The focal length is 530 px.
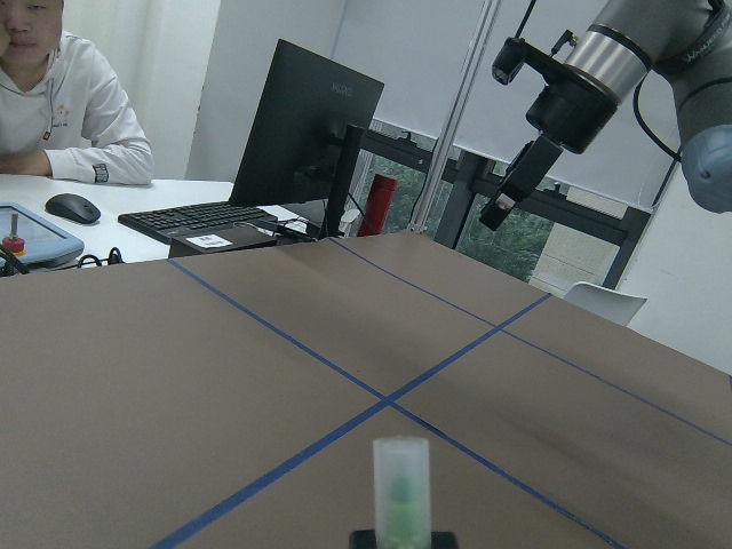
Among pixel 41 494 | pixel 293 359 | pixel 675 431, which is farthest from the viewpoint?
pixel 675 431

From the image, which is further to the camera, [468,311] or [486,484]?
[468,311]

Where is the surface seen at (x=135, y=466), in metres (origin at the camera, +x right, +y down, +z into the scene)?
(-0.175, 0.144, 0.402)

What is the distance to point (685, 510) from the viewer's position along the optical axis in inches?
22.82

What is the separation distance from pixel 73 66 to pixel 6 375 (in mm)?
1092

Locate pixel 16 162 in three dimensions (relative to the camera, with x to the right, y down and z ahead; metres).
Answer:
(-0.818, -0.266, 1.237)

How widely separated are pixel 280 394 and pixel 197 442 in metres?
0.117

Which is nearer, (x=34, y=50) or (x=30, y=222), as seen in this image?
(x=30, y=222)

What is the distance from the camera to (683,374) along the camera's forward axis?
3.318 ft

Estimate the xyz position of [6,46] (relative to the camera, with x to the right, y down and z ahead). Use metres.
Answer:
(-0.756, -0.484, 1.106)

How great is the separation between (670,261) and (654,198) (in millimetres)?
177

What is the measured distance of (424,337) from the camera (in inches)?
31.53

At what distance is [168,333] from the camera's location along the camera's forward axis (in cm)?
59.1

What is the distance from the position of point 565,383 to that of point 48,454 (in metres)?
0.680

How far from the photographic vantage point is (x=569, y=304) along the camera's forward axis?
4.007 feet

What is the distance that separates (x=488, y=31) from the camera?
48.26 inches

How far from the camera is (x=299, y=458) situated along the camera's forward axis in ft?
1.533

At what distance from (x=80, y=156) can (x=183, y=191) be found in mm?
265

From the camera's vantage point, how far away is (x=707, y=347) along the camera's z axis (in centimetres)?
125.7

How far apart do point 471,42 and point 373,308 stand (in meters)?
0.754

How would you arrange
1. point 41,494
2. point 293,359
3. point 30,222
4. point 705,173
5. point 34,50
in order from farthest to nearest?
1. point 34,50
2. point 30,222
3. point 293,359
4. point 705,173
5. point 41,494

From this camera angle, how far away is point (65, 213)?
1073mm
